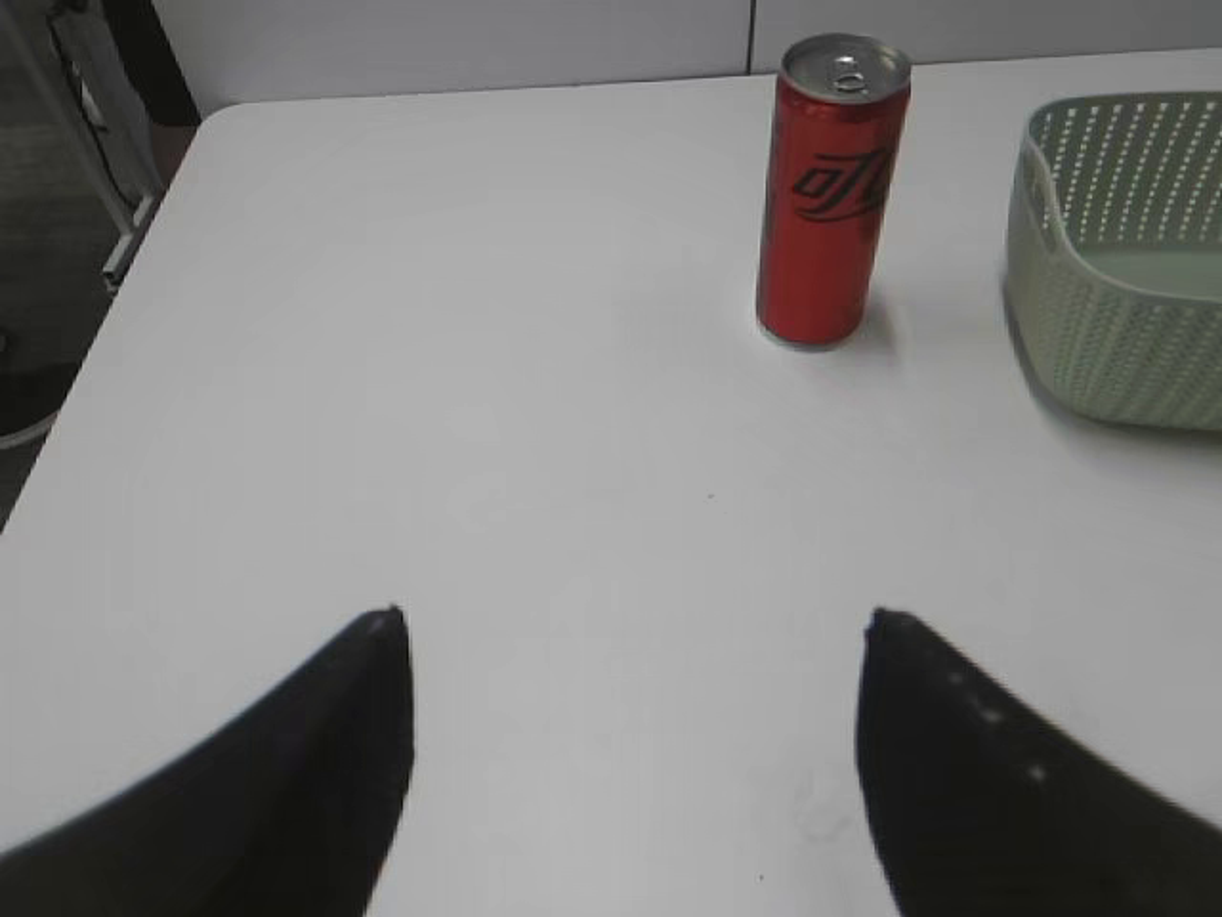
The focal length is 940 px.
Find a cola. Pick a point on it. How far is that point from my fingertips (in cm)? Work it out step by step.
Where the fingertips would meet: pixel (632, 704), depth ≈ 12.0 cm
Cola: pixel (831, 191), depth ≈ 41.3 cm
Forward = object depth − fingertip depth = 41.3 − 12.0 = 29.3 cm
Right of the fingertips ≈ 9.4 cm
Down from the fingertips ≈ -13.8 cm
Distance = √(forward² + right² + down²) = √(29.3² + 9.4² + (-13.8)²) = 33.7 cm
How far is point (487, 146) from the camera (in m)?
0.61
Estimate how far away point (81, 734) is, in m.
0.36
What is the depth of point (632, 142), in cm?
60.5
